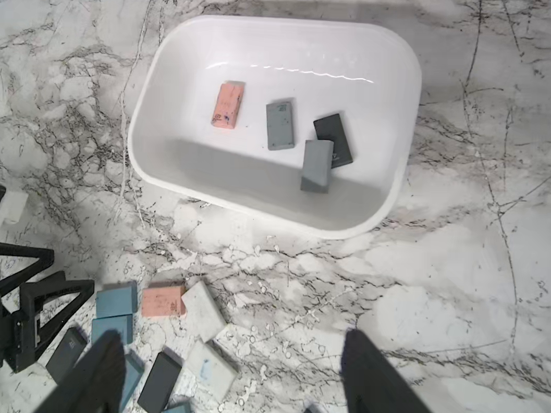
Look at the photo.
Would it be false to say the pink eraser at [231, 92] is to the right of the black eraser at [328, 126] from the camera's view?
Yes.

Turn the photo upside down with a half-turn. Is the pink eraser at [231, 92] then to the left or right of the black eraser at [328, 126]?
Right.

